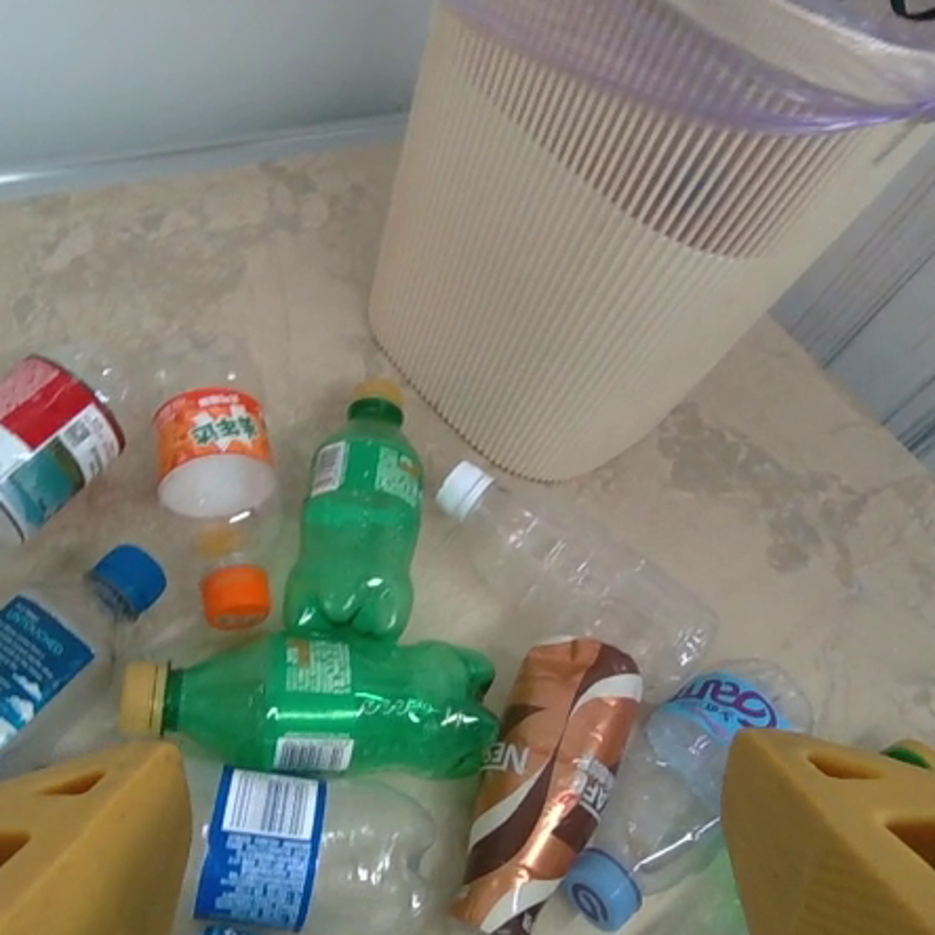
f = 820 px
the beige bin at x=620, y=268 horizontal side vs hand: right
distance from fingertips to the brown-labelled bottle at x=546, y=782: 28.1 cm
TCP lateral offset to the green bottle at x=354, y=529: left: 4.5 cm
forward distance from the fingertips along the approach axis to the green bottle at x=354, y=529: 27.4 cm
